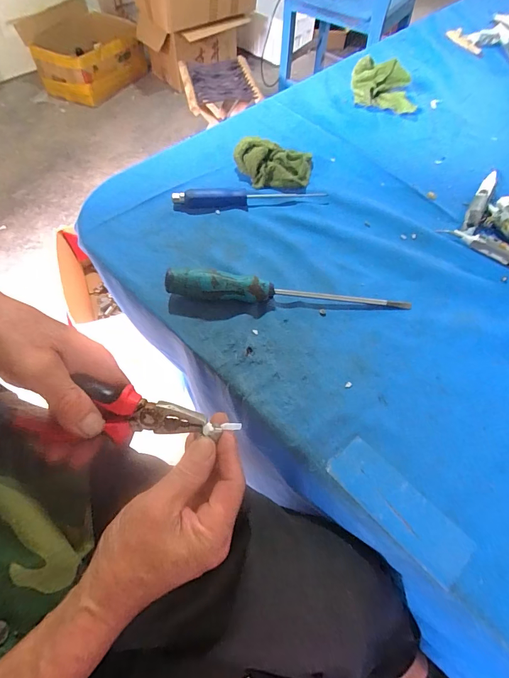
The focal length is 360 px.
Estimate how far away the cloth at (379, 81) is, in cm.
56.9
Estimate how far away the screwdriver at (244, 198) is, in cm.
44.9
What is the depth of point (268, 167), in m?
0.450
